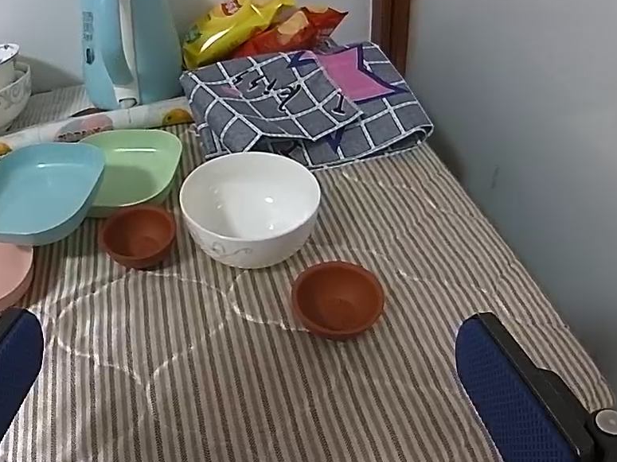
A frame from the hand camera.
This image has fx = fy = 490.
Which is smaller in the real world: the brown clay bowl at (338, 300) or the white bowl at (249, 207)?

the brown clay bowl

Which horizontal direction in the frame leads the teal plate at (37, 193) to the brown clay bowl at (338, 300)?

right

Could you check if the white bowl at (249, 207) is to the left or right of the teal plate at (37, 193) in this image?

right

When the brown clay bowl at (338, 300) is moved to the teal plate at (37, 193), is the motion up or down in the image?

up

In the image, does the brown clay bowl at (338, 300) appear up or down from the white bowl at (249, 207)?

down

